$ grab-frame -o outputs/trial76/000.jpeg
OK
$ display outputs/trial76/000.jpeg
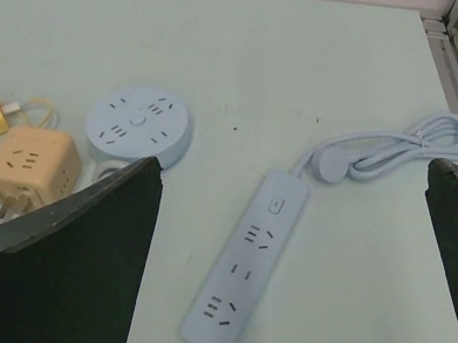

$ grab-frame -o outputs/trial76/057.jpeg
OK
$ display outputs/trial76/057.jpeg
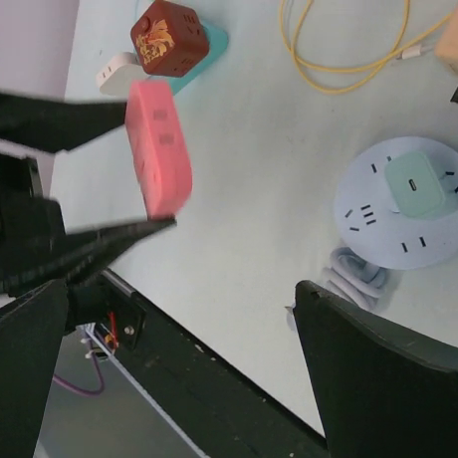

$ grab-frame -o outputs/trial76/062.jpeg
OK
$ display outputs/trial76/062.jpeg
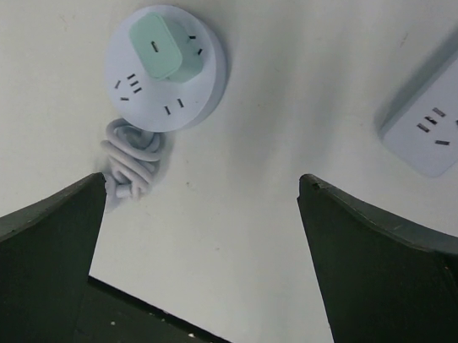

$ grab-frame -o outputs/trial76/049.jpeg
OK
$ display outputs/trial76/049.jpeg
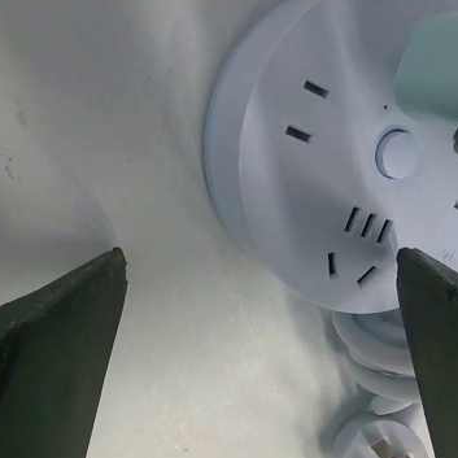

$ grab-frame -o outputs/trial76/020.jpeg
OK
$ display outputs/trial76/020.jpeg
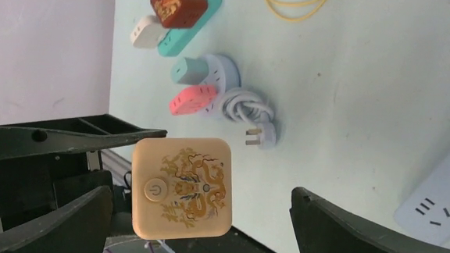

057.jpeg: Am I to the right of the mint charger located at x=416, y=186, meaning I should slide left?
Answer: No.
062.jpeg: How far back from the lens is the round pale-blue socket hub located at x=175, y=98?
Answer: About 10.2 inches.
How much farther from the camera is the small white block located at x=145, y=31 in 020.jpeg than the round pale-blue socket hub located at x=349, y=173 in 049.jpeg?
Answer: 13.8 inches.
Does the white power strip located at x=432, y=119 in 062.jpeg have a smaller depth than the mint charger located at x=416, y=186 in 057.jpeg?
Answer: Yes.
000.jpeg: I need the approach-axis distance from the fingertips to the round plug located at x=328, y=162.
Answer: About 6.8 inches.
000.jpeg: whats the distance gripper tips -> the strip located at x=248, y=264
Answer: About 10.3 inches.
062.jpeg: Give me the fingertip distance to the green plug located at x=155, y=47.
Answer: About 4.2 inches.
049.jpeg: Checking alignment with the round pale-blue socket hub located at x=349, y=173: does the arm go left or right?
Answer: Right.
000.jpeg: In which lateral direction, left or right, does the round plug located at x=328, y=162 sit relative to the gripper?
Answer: Right.
